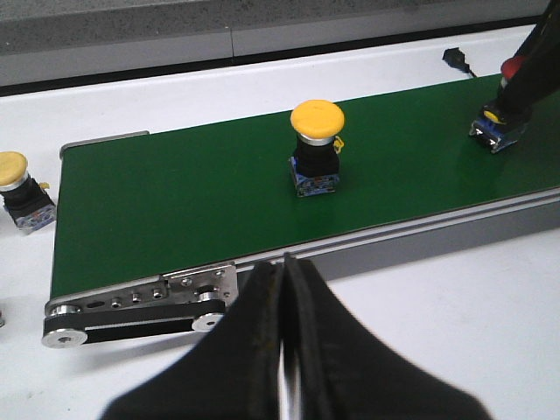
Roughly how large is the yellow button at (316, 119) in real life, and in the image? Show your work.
Physical span ≈ 3.8 cm
Endpoints: (290, 119), (344, 119)
Span in pixels = 344 - 290 = 54 px
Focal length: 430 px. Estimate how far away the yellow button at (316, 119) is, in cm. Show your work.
Depth = focal length · physical span / span in pixels = 430 · 3.8 / 54 = 30.3 cm
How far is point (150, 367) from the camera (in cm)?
33.8
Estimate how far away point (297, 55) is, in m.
0.600
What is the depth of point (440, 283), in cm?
38.4
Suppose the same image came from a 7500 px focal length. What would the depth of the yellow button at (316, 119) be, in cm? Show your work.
Depth = focal length · physical span / span in pixels = 7500 · 3.8 / 54 = 527.8 cm
